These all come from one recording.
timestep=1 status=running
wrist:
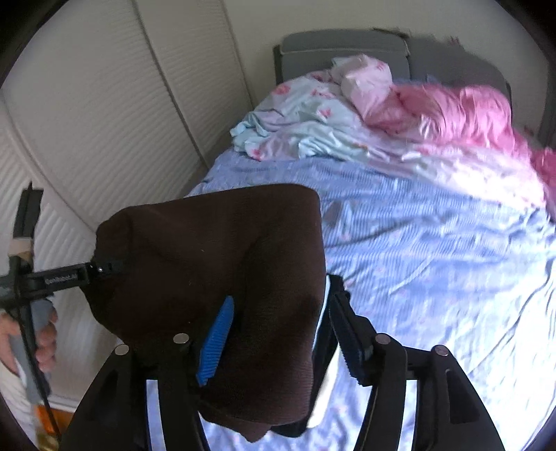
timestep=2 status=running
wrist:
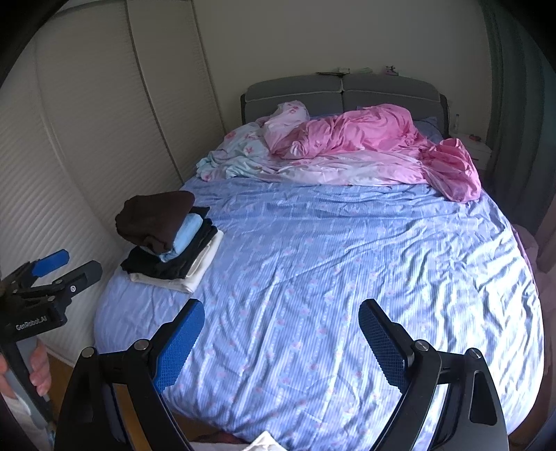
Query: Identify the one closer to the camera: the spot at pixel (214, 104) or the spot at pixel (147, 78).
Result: the spot at pixel (147, 78)
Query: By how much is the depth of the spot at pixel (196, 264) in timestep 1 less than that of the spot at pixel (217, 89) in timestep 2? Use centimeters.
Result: 171.6 cm
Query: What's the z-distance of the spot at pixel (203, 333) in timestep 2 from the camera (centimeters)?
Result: 50.2 cm
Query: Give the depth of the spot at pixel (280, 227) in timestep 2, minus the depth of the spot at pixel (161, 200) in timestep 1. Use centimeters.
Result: -39.1 cm
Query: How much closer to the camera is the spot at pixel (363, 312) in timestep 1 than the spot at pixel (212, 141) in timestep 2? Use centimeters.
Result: 174.2 cm
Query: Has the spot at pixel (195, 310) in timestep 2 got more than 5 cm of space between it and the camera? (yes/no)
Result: yes
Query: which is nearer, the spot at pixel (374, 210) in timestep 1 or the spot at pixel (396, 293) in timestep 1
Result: the spot at pixel (396, 293) in timestep 1
